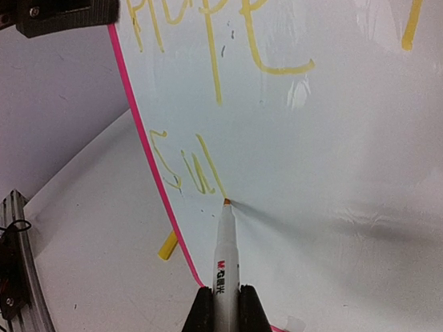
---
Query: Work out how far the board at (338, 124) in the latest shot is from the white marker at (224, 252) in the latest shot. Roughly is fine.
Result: Roughly 70 millimetres
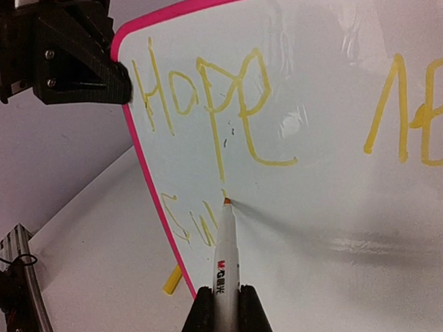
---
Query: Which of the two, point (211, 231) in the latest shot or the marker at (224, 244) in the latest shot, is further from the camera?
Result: Point (211, 231) in the latest shot
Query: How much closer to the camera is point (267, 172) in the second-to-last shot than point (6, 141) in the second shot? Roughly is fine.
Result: 321 millimetres
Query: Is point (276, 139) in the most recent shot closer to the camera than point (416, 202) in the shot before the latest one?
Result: No
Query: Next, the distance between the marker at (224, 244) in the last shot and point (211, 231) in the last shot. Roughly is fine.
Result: Roughly 57 millimetres
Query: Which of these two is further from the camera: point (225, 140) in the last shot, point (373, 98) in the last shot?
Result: Point (225, 140) in the last shot
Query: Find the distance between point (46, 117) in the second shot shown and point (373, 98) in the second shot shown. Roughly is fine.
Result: Roughly 591 millimetres
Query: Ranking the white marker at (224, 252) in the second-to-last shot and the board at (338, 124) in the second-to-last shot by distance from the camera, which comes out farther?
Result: The white marker
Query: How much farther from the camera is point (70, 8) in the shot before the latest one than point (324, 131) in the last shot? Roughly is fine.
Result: 34 millimetres
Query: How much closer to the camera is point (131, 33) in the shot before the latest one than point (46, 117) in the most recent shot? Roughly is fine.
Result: 368 millimetres
